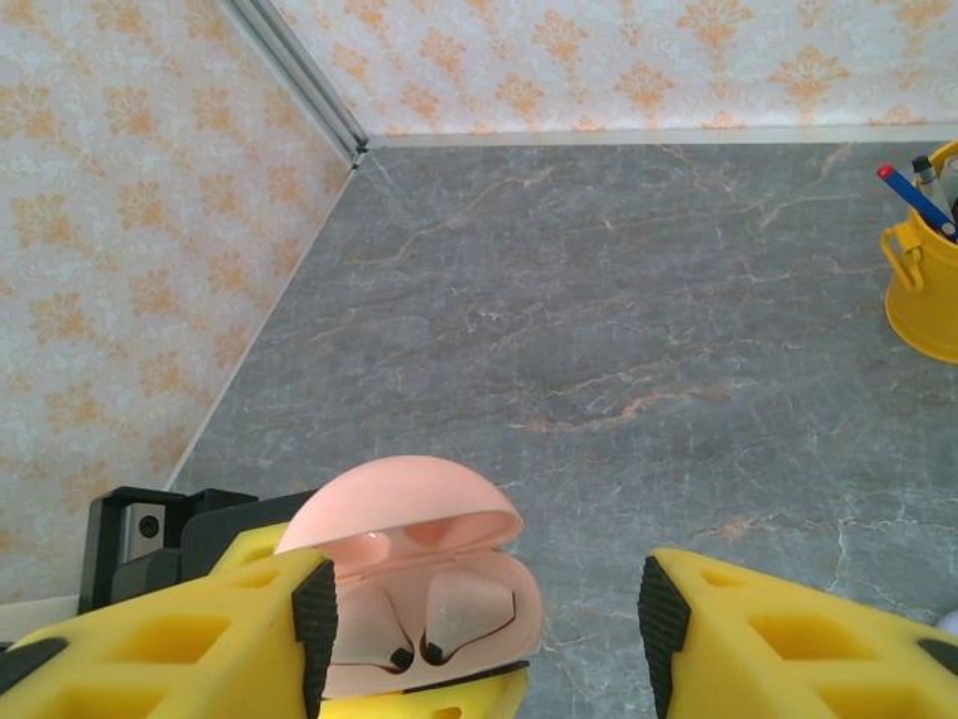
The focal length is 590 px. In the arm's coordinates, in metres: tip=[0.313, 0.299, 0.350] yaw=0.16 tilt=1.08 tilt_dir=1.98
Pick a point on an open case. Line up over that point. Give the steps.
Open case: pixel (494, 637)
Going straight down, the gripper lands at: (533, 596)
Offset right in the image ≈ -0.008 m
Offset up in the image ≈ -0.007 m
Image right, in the arm's axes = (cos(yaw), sin(yaw)) = (cos(0.16), sin(0.16)) = (0.987, 0.159)
Image up, in the arm's axes = (-sin(yaw), cos(yaw)) = (-0.159, 0.987)
Move = offset right × image right + offset up × image up = -0.008 × (0.987, 0.159) + (-0.007) × (-0.159, 0.987) = (-0.007, -0.008) m
Target = tip + move = (0.313, 0.299) + (-0.007, -0.008) = (0.306, 0.291) m
Length of the move = √((-0.007)² + (-0.008)²) = 0.011 m
Lined up to begin with (within 0.02 m)? 0.011 < 0.02, so yes
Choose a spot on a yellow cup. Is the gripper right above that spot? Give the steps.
Yellow cup: pixel (921, 285)
Going straight down, the gripper lands at: (533, 596)
Offset right in the image ≈ 0.161 m
Offset up in the image ≈ 0.193 m
Image right, in the arm's axes = (cos(yaw), sin(yaw)) = (cos(0.16), sin(0.16)) = (0.987, 0.159)
Image up, in the arm's axes = (-sin(yaw), cos(yaw)) = (-0.159, 0.987)
Move = offset right × image right + offset up × image up = 0.161 × (0.987, 0.159) + 0.193 × (-0.159, 0.987) = (0.128, 0.216) m
Target = tip + move = (0.313, 0.299) + (0.128, 0.216) = (0.441, 0.515) m
Length of the move = √(0.128² + 0.216²) = 0.251 m
Lined up (within 0.02 m)? 0.251 ≥ 0.02, so no
